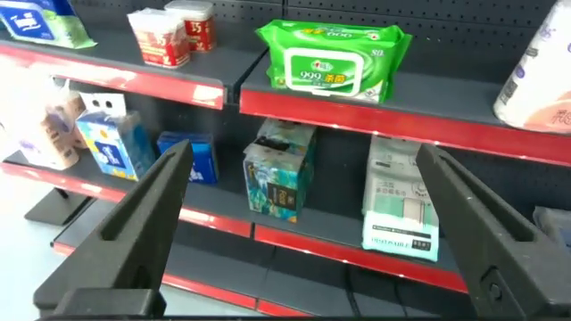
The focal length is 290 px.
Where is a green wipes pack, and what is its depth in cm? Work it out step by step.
Position in the image: (334, 59)
Edges: (272, 58), (399, 64)
Size in the image = sqrt((399 - 272)^2 + (64 - 58)^2) = 127 px
Real size ≈ 18.7 cm
Distance from the camera = focal length * real size / size in the image = 290 * 18.7 / 127 = 42.7 cm
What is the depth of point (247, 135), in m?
0.922
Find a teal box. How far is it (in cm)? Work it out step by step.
Position in the image: (113, 134)
Edges: (105, 113), (131, 179)
Size in the image = sqrt((131 - 105)^2 + (179 - 113)^2) = 71 px
Real size ≈ 18.9 cm
Distance from the camera = focal length * real size / size in the image = 290 * 18.9 / 71 = 77.2 cm
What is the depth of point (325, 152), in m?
0.917
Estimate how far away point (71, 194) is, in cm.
135.8
